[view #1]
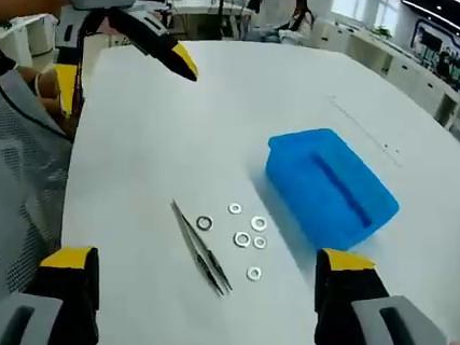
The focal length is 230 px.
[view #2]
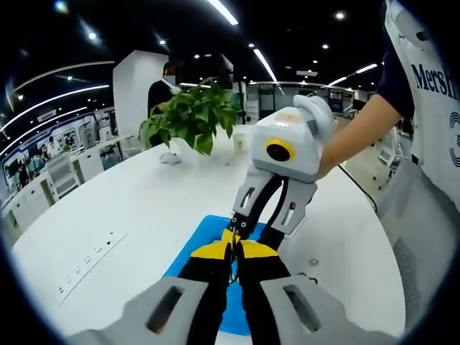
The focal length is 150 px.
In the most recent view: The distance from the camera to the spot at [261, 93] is 513.3 centimeters.
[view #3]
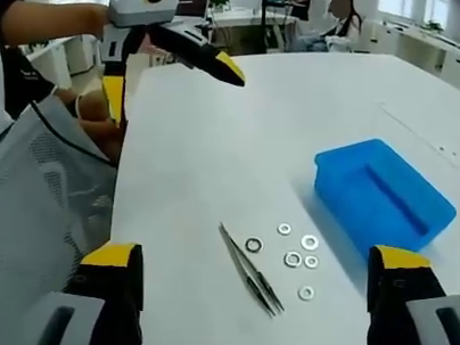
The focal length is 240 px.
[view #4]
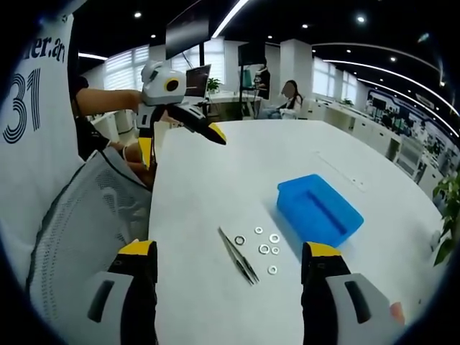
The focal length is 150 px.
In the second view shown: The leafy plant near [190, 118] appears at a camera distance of 46.3 centimeters.
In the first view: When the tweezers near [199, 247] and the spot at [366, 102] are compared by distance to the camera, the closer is the tweezers near [199, 247].
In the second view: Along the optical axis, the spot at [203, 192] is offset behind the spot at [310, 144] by 30.2 centimeters.
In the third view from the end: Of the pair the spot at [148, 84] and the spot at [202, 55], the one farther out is the spot at [202, 55].
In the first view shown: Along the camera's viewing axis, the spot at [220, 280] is 20.4 centimeters out.
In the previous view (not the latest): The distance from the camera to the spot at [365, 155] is 31.2 centimeters.
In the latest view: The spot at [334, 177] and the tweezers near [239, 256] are 38.0 centimeters apart.
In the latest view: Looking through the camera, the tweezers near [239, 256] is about 22.2 centimeters away.
